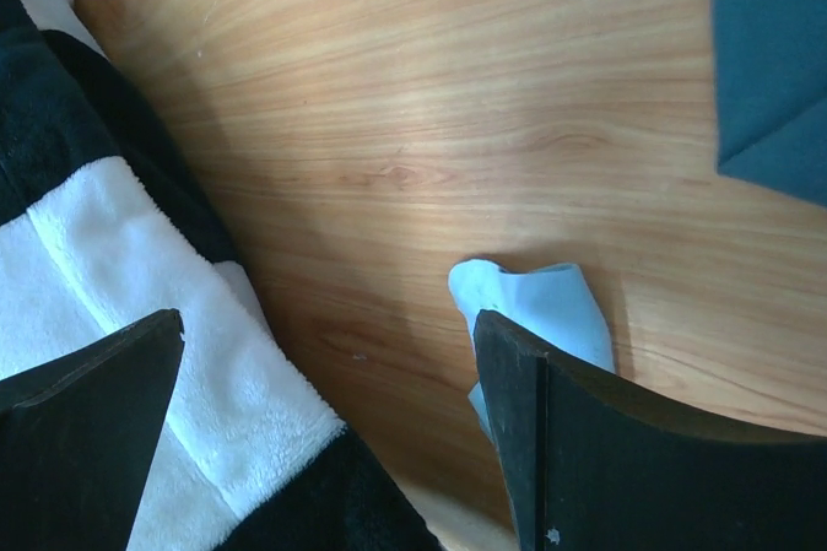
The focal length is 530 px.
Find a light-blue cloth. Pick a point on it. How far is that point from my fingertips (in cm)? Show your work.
Where the fingertips would meet: pixel (326, 322), depth ≈ 14.9 cm
Light-blue cloth: pixel (545, 298), depth ≈ 15.5 cm
Ahead = object depth - fingertip depth = 15.5 - 14.9 = 0.6 cm
Right of the fingertips ≈ 6.4 cm
Down from the fingertips ≈ -0.6 cm
Distance = sqrt(ahead^2 + right^2 + down^2) = sqrt(0.6^2 + 6.4^2 + (-0.6)^2) = 6.5 cm
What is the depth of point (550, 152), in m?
0.15
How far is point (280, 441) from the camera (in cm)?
17.8
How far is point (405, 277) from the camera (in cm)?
20.8
